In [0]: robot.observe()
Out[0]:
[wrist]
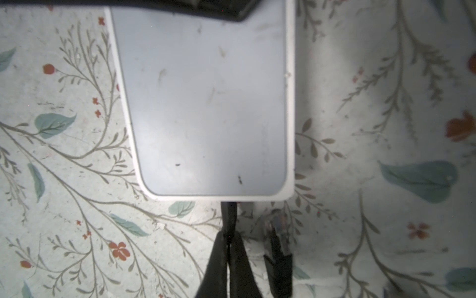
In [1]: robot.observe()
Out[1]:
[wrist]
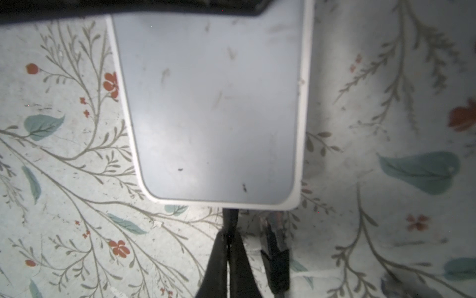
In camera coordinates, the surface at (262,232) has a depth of 8.8 cm.
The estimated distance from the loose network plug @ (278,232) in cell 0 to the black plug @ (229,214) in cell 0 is 2.6 cm.
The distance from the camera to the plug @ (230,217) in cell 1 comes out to 8.2 cm.
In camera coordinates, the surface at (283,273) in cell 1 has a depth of 8.8 cm.
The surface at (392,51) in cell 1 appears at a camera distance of 6.7 cm.
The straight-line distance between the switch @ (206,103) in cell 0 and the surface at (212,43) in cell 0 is 2.1 cm.
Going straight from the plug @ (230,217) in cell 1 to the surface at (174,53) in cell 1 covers 7.1 cm.
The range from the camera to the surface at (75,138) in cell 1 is 10.0 cm.
